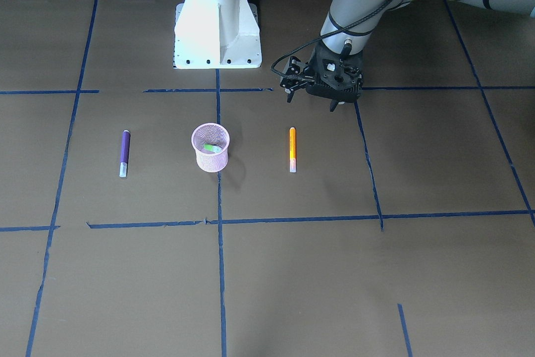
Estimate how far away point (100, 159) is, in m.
0.89
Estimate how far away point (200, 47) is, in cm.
104.1
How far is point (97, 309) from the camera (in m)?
0.75
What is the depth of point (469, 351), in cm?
73.7
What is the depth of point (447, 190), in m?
0.89
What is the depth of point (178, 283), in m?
0.77
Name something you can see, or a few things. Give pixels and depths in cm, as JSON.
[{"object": "purple highlighter pen", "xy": [125, 150], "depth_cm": 89.3}, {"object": "orange highlighter pen", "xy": [292, 133], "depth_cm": 93.6}]
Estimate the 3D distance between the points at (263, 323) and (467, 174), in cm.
67.3
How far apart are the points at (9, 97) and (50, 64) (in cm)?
14.8
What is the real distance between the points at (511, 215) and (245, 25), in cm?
90.2
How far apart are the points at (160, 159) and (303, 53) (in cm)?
56.1
